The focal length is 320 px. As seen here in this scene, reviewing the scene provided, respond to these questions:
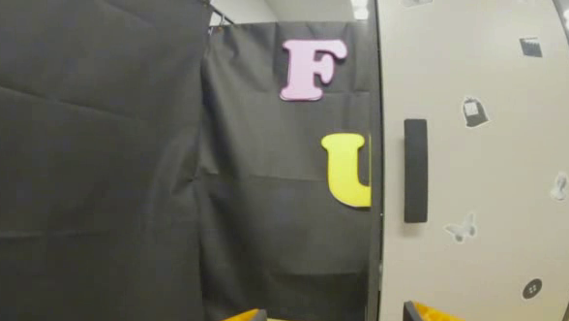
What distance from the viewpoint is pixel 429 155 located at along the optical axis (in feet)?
1.33

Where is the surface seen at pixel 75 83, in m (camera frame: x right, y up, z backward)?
(-0.635, 0.244, -0.750)

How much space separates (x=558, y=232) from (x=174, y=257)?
1.14 metres

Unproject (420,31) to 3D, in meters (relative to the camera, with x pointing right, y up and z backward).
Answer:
(0.215, 0.237, -0.424)

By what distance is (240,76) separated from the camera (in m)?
1.34

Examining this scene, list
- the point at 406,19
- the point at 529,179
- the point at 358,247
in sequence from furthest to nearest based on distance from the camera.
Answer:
1. the point at 358,247
2. the point at 406,19
3. the point at 529,179

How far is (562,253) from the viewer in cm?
32.7

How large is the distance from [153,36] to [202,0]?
0.45 metres

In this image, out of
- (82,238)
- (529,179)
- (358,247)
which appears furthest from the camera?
(358,247)

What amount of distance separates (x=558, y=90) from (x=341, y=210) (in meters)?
0.90

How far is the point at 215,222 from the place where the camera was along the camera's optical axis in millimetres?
1182

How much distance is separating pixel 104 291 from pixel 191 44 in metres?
1.16

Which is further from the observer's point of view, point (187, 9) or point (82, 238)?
point (187, 9)

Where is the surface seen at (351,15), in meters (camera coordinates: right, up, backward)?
(0.739, 1.915, -3.167)

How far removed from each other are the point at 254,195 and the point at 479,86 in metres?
0.93

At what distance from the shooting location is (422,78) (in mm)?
418

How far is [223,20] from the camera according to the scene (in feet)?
5.09

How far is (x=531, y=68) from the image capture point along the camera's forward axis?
1.176 ft

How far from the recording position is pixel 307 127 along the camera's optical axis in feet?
4.14

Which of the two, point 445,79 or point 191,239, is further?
point 191,239

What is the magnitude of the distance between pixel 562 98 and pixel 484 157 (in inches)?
7.70

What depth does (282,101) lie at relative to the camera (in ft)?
4.28

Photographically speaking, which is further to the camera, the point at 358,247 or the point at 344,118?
the point at 344,118
